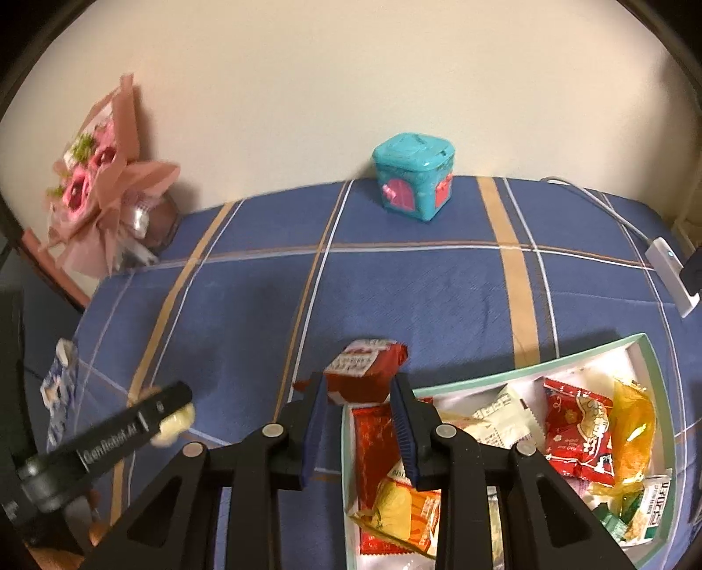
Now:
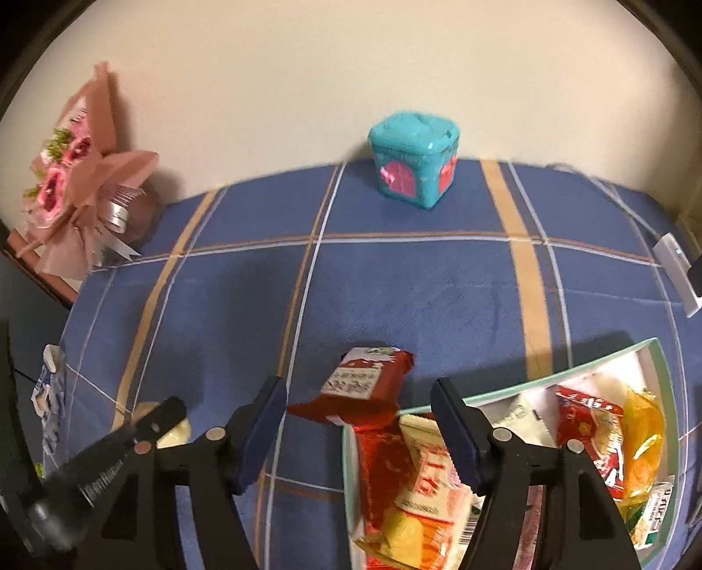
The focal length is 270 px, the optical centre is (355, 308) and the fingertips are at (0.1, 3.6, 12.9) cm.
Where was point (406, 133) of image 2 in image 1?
[405, 153]
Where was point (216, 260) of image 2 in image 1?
[232, 266]
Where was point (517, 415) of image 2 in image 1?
[504, 402]
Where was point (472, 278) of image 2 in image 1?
[464, 282]
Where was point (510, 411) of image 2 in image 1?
[497, 398]
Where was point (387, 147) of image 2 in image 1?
[389, 165]
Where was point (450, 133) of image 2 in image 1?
[445, 152]
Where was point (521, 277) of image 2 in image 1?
[510, 281]
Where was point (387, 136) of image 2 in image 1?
[389, 155]
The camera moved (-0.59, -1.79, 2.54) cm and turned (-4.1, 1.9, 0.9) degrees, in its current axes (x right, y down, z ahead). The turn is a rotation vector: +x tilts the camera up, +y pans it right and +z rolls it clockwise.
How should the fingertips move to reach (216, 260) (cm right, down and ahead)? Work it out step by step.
In image 1: (232, 266)
Lens distortion: too large to triangulate
Estimated depth ≈ 29.4 cm
Right of the camera ≈ -16.9 cm
Down from the camera ≈ -5.9 cm
From the fingertips = (right, down, depth) - fingertips = (-16.9, -5.9, 29.4) - (0.1, 3.6, 12.9) = (-17.0, -9.5, 16.5) cm
Between the fingers? no
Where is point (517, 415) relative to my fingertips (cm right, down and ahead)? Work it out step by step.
In image 1: (504, 402)
Lens distortion: too large to triangulate
Estimated depth ≈ 14.7 cm
Right of the camera ≈ 10.9 cm
Down from the camera ≈ 7.2 cm
From the fingertips = (right, down, depth) - fingertips = (10.9, 7.2, 14.7) - (0.1, 3.6, 12.9) = (10.8, 3.6, 1.8) cm
Between the fingers? no
